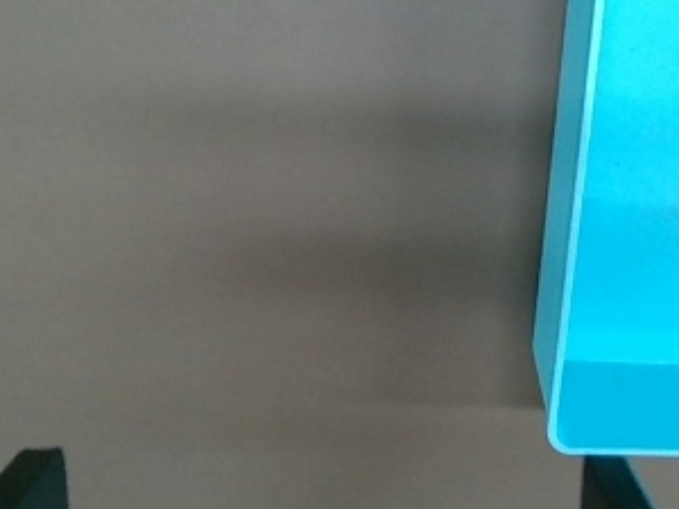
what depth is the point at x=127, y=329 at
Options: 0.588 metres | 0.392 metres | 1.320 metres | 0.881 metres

0.588 metres

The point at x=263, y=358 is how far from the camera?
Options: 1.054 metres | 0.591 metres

0.591 metres

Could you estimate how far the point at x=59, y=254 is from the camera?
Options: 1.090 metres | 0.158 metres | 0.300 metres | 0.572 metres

0.572 metres

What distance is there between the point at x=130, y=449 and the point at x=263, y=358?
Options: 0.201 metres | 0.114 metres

0.114 metres

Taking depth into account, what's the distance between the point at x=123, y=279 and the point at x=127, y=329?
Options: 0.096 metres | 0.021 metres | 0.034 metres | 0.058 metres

0.034 metres

